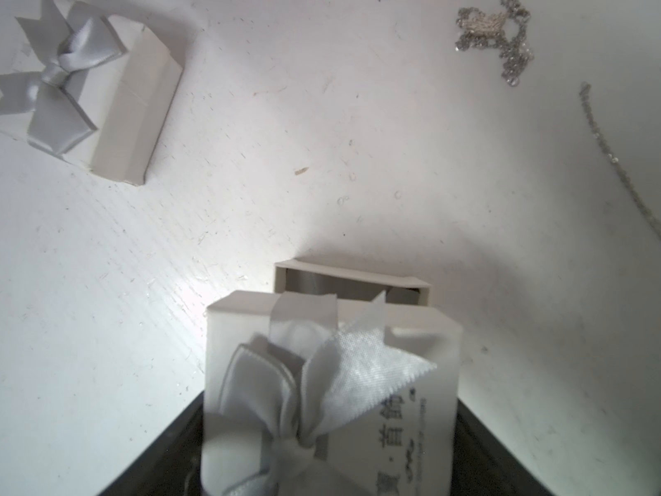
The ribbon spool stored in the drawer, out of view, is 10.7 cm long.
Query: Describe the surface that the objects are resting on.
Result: They are on a white surface with small marks and specks.
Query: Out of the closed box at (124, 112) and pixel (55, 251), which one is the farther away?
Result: pixel (55, 251)
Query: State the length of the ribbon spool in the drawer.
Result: 10.7 cm
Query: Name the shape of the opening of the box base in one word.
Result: Rectangular
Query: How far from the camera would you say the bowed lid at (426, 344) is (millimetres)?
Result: 80 millimetres
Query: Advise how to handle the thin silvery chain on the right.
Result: Pick it up gently by one end so it doesn't tangle or snap.
